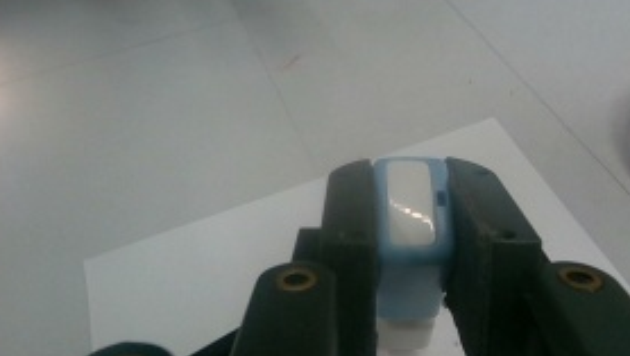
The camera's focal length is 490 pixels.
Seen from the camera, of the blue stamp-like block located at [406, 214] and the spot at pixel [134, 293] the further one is the spot at pixel [134, 293].
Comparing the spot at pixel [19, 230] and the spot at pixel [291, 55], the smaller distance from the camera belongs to the spot at pixel [19, 230].
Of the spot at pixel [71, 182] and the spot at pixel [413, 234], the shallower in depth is the spot at pixel [413, 234].
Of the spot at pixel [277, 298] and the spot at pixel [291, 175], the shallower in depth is the spot at pixel [277, 298].
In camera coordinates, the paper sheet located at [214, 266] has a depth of 15.7 cm.
